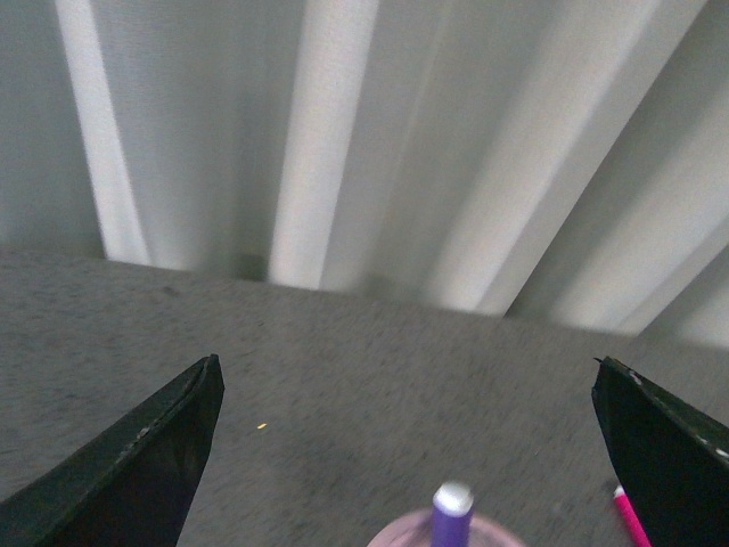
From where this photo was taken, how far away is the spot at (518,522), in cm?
around 29.8 cm
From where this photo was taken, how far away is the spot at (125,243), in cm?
around 37.5 cm
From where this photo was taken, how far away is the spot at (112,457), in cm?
around 6.7 cm
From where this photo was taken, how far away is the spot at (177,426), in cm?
around 7.9 cm
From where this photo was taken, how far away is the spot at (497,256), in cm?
around 39.3 cm
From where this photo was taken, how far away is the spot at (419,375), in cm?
around 37.2 cm
